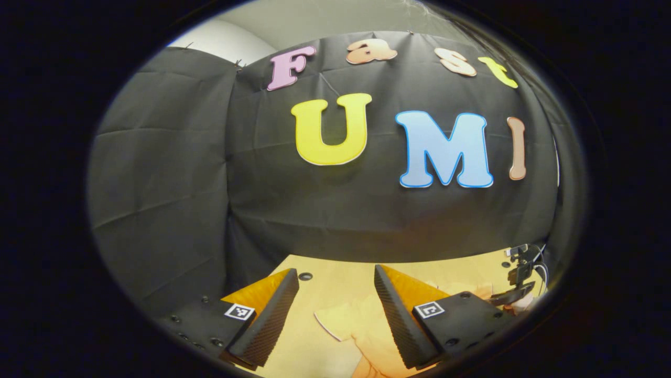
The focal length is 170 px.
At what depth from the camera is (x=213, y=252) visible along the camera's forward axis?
1.588 feet

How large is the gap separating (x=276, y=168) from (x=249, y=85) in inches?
17.56

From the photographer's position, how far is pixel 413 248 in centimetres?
45.6

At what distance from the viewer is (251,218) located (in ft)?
1.842

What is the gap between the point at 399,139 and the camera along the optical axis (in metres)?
0.415

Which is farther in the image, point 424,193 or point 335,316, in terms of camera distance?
point 424,193

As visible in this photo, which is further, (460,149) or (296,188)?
(296,188)

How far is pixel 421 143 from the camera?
1.256ft

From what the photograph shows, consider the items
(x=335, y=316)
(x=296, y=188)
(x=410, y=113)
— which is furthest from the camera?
(x=296, y=188)

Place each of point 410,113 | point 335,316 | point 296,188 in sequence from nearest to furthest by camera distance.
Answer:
point 335,316, point 410,113, point 296,188

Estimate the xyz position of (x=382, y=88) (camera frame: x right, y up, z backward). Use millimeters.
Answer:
(137, 346, -386)

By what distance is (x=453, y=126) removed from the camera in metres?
0.344

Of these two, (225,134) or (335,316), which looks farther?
(225,134)

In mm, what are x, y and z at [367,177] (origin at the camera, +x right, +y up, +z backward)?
(90, 48, -458)

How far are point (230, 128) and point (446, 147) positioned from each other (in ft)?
2.475

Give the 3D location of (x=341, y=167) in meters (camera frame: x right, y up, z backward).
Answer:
(0.016, 0.081, -0.467)

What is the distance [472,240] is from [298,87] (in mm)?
832

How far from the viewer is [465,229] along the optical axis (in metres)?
0.405

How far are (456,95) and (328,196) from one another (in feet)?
1.708

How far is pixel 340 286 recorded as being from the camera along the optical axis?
37.4cm

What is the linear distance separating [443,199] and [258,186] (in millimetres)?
591

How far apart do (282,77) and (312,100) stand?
7.55 inches

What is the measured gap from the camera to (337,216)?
0.489 metres
